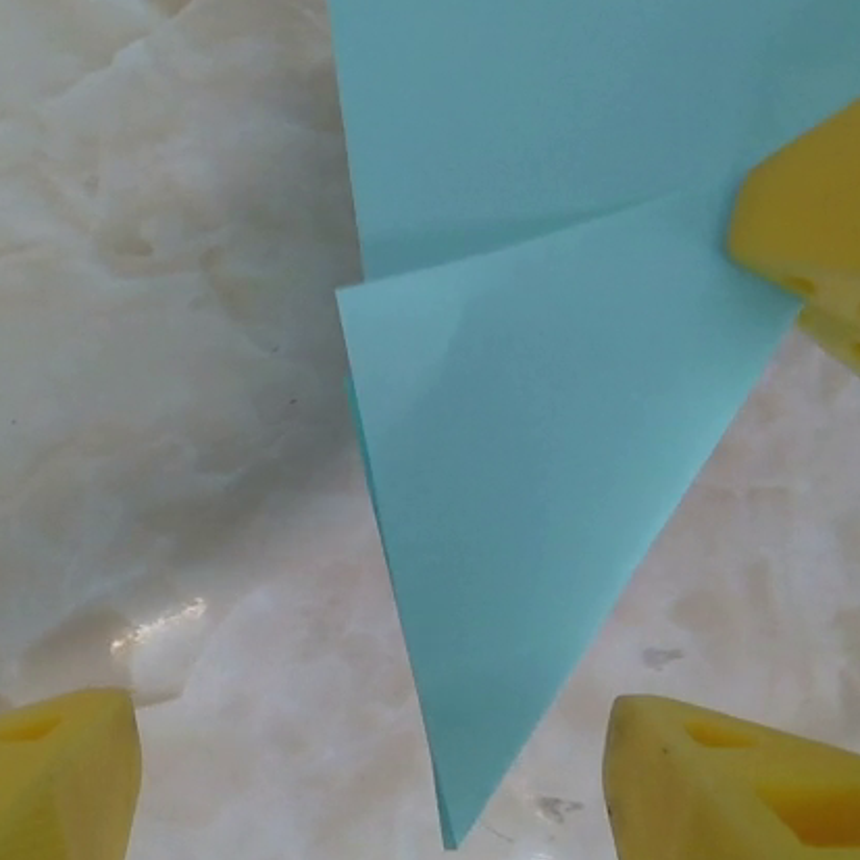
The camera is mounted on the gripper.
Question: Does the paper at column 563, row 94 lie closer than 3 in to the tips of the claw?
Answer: no

